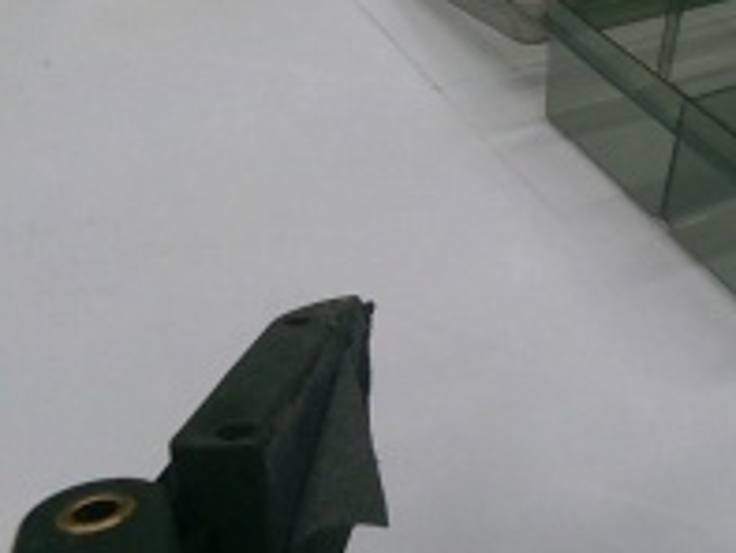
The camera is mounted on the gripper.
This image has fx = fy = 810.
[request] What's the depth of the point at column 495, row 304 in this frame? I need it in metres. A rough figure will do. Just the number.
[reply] 0.20
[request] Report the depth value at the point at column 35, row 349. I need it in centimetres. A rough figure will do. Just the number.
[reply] 20
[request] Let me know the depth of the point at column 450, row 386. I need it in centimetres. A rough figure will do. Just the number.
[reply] 18
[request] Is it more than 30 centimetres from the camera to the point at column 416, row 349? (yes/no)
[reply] No
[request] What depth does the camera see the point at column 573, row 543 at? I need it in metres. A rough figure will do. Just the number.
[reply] 0.15
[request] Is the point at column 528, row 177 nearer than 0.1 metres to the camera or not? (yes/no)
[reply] No
